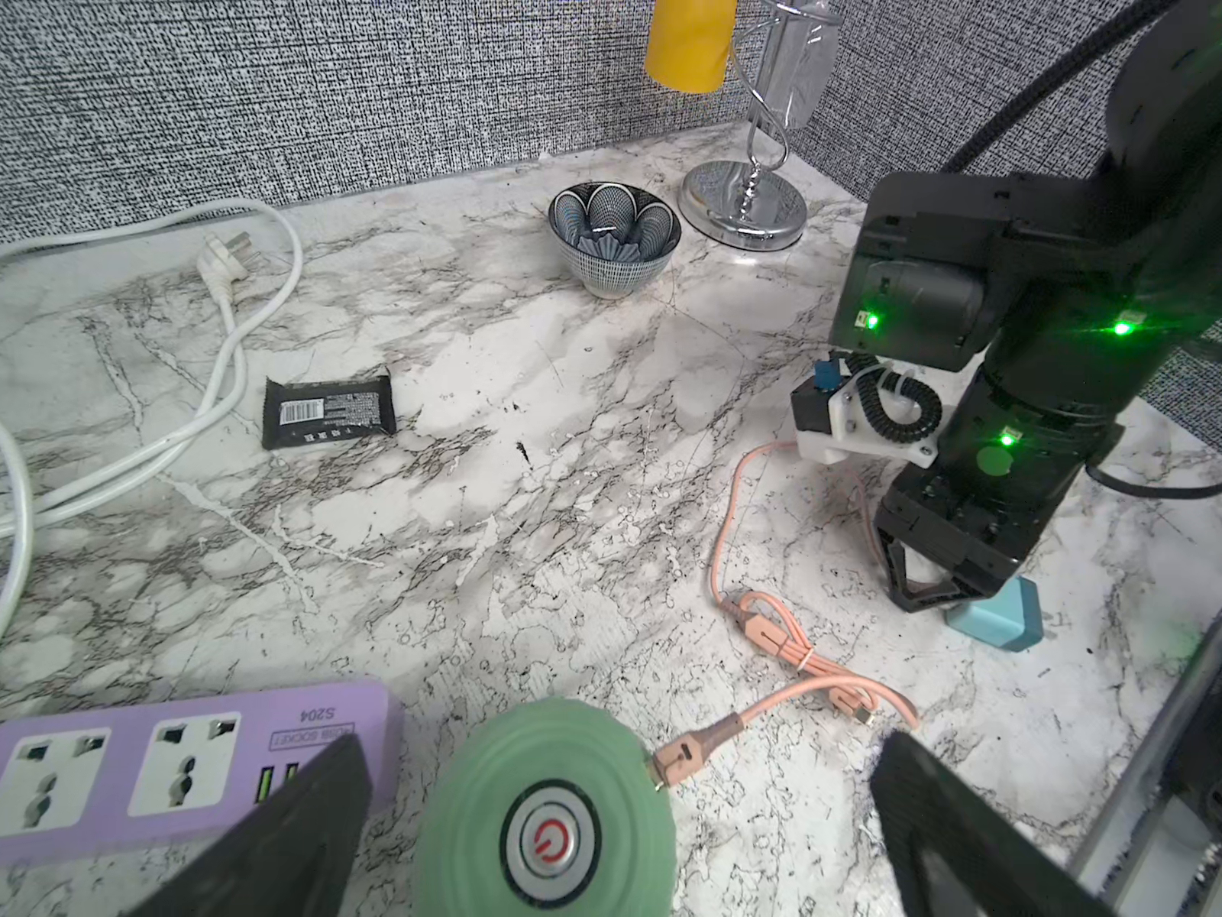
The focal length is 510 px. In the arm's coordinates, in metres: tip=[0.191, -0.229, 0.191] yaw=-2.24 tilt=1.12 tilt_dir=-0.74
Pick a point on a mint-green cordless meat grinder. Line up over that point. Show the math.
Mint-green cordless meat grinder: at (545, 817)
Spot straight below the gripper: (577, 802)
Error right in the image ≈ -0.009 m
Error up in the image ≈ -0.003 m
Image right, in the arm's axes = (cos(yaw), sin(yaw)) = (cos(-2.24), sin(-2.24)) = (-0.620, -0.784)
Image up, in the arm's axes = (-sin(yaw), cos(yaw)) = (0.784, -0.620)
Move = error right × image right + error up × image up = -0.009 × (-0.620, -0.784) + (-0.003) × (0.784, -0.620) = (0.003, 0.009) m
Goal = tip + move = (0.191, -0.229) + (0.003, 0.009) = (0.194, -0.220) m
Length of the move = √(0.003² + 0.009²) = 0.009 m
Lined up before moving (within 0.02 m)? 0.009 < 0.02, so yes
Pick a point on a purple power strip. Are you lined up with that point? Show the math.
Purple power strip: at (124, 779)
Spot straight below the gripper: (577, 802)
Error right in the image ≈ -0.174 m
Error up in the image ≈ 0.013 m
Image right, in the arm's axes = (cos(yaw), sin(yaw)) = (cos(-2.24), sin(-2.24)) = (-0.620, -0.784)
Image up, in the arm's axes = (-sin(yaw), cos(yaw)) = (0.784, -0.620)
Move = error right × image right + error up × image up = -0.174 × (-0.620, -0.784) + 0.013 × (0.784, -0.620) = (0.118, 0.128) m
Goal = tip + move = (0.191, -0.229) + (0.118, 0.128) = (0.309, -0.101) m
Length of the move = √(0.118² + 0.128²) = 0.174 m
Lined up (within 0.02 m)? 0.174 ≥ 0.02, so no
